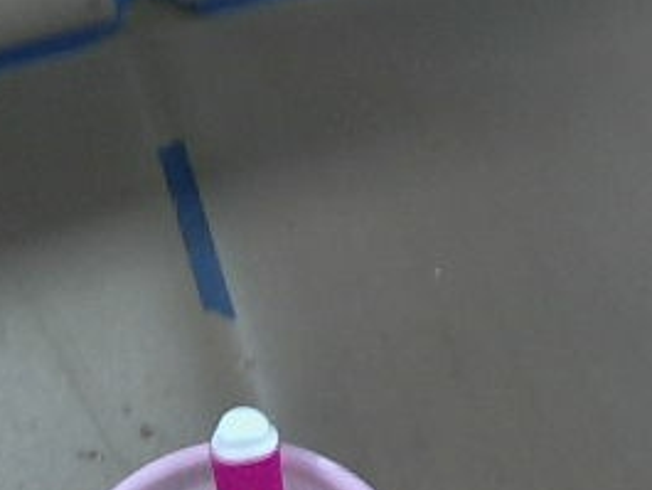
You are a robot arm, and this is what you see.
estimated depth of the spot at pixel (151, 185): 41.0 cm
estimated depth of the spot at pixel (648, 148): 40.9 cm
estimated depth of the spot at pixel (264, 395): 37.7 cm
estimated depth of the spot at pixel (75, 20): 44.1 cm
